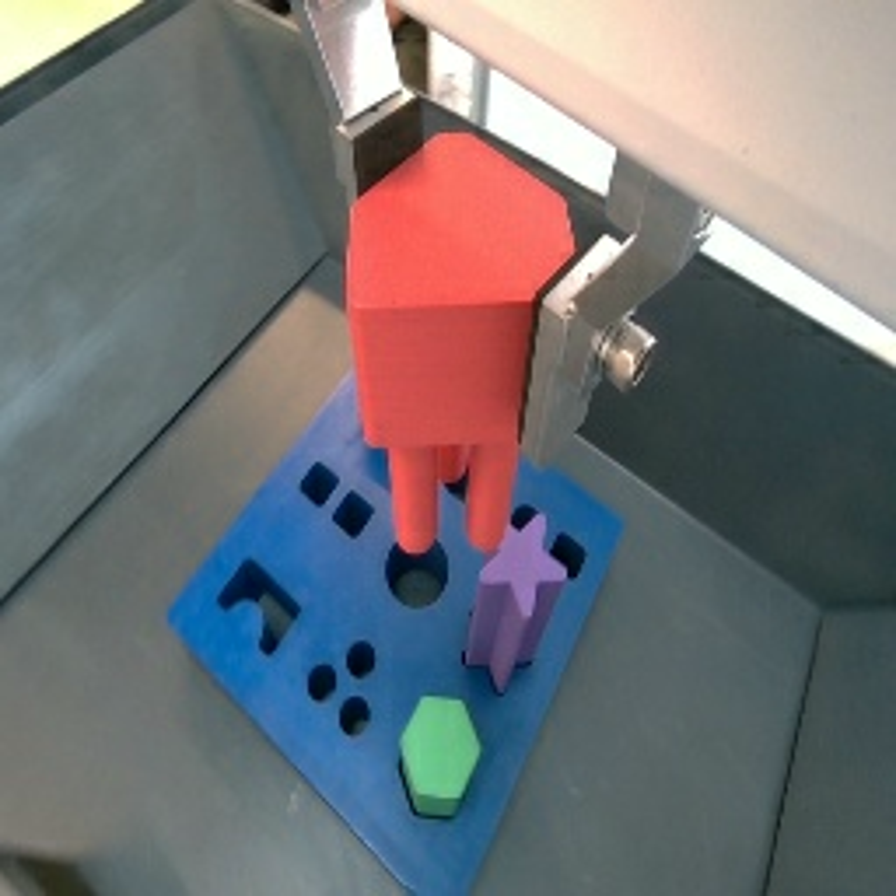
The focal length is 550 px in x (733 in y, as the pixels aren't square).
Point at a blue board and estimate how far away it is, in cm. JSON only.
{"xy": [295, 610], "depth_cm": 37.9}
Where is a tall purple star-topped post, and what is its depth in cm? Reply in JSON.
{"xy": [519, 586], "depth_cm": 26.5}
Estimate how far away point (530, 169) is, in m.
0.412
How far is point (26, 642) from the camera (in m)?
0.397
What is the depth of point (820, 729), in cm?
36.9
